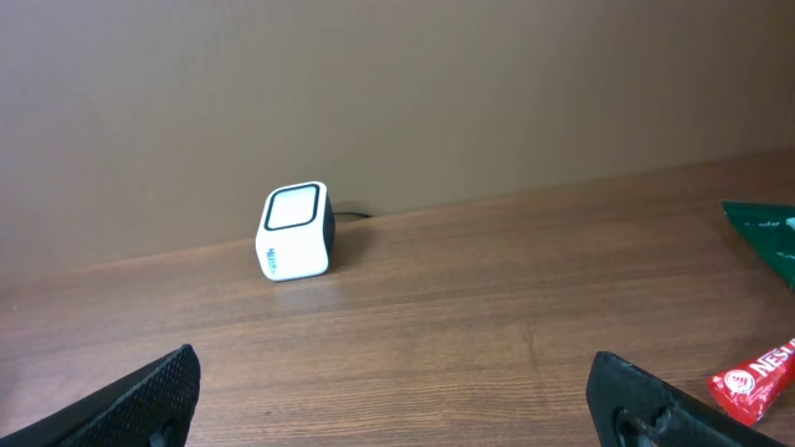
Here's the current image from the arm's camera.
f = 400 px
Is the tool tip left of the red stick sachet? Write 1 for yes and 0 for no.
Answer:
1
Forward gap along the gripper's pointing direction between gripper tips and the red stick sachet (centimeters)? No need to be exact. Don't use digits.
Answer:
twelve centimetres
